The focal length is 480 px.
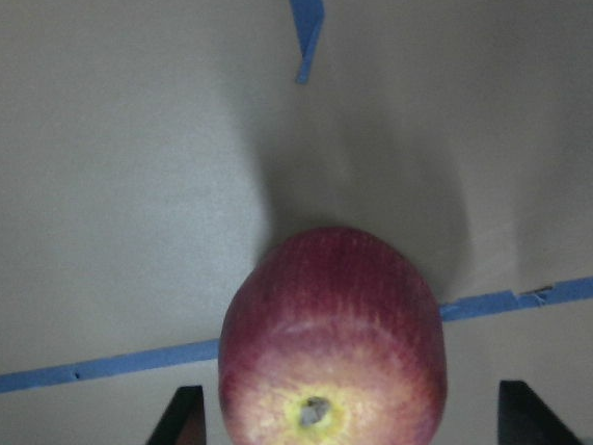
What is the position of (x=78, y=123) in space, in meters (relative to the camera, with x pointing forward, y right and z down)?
(0.172, -0.076, -0.035)

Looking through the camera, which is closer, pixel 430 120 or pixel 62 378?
pixel 430 120

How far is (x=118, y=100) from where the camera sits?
0.167 m

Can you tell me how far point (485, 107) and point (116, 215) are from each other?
138 mm

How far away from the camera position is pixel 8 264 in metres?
0.199

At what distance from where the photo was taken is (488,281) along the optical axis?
7.21 inches

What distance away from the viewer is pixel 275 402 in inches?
5.29

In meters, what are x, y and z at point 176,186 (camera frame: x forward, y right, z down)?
(0.178, -0.044, -0.013)

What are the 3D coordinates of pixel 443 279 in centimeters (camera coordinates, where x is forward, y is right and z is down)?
(18.4, 5.7, 2.2)

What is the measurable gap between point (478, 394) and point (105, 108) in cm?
18.7

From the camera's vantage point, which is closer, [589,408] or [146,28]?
[146,28]

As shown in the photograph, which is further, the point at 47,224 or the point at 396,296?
the point at 47,224

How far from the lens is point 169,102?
0.166 m

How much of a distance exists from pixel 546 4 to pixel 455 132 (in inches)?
1.80

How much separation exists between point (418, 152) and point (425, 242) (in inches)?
1.38

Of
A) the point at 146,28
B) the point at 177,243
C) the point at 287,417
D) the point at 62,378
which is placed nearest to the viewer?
the point at 287,417

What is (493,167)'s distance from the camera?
0.542 ft

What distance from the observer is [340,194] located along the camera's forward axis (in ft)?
0.571

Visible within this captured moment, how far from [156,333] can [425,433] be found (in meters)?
0.120

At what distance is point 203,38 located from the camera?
15.7 centimetres

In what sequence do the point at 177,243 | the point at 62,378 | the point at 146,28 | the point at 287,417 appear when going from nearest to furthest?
the point at 287,417 → the point at 146,28 → the point at 177,243 → the point at 62,378

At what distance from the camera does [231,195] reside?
17.8 centimetres

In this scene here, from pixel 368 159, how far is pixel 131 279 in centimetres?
10.6
